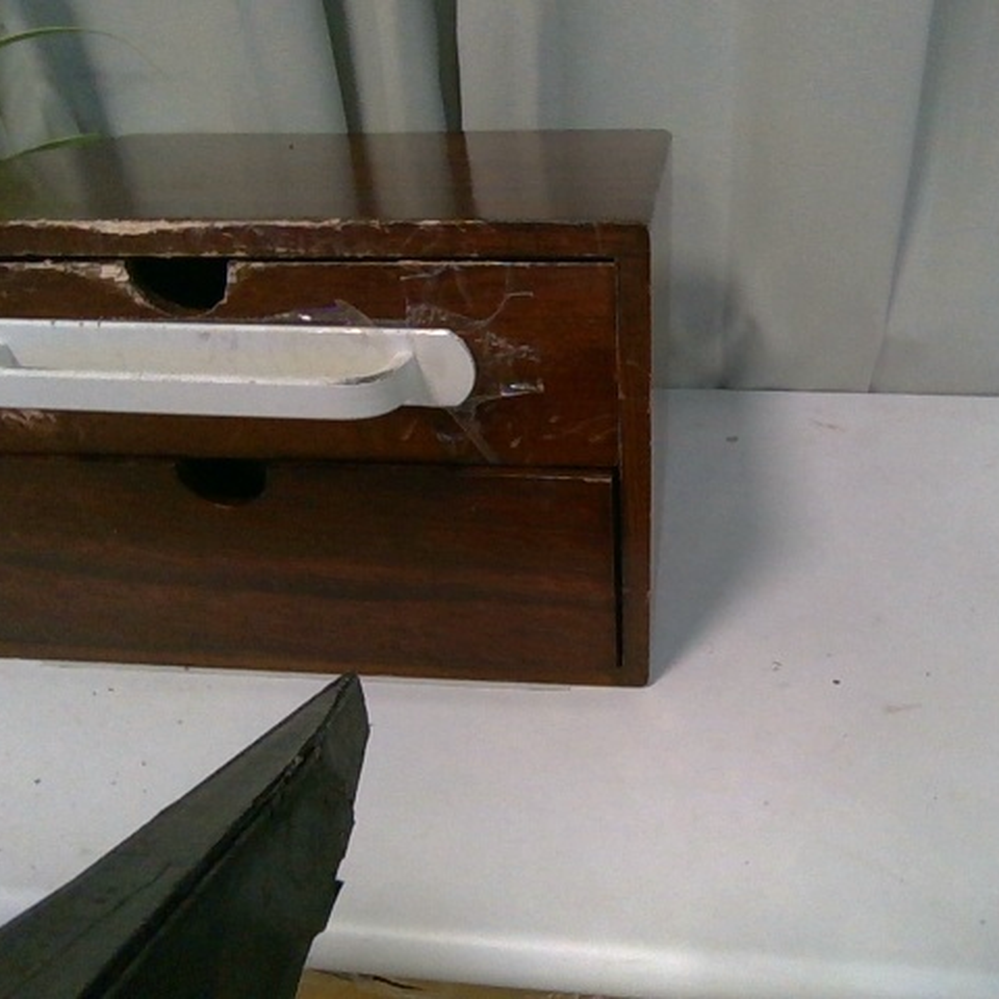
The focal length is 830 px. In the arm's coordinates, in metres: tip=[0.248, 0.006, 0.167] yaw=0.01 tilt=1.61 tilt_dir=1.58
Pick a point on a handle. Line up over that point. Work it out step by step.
Handle: pixel (209, 367)
Going straight down, the gripper lands: below the image
Gap right in the image ≈ -0.164 m
Gap up in the image ≈ 0.218 m
Image right, in the arm's axes = (cos(yaw), sin(yaw)) = (cos(0.01), sin(0.01)) = (1.000, 0.010)
Image up, in the arm's axes = (-sin(yaw), cos(yaw)) = (-0.010, 1.000)
Move = gap right · image right + gap up · image up = -0.164 · (1.000, 0.010) + 0.218 · (-0.010, 1.000) = (-0.166, 0.216) m
Target = tip + move = (0.248, 0.006) + (-0.166, 0.216) = (0.082, 0.222) m
Length of the move = √((-0.166)² + 0.216²) = 0.272 m
Lined up to begin with (within 0.02 m)? 0.272 ≥ 0.02, so no
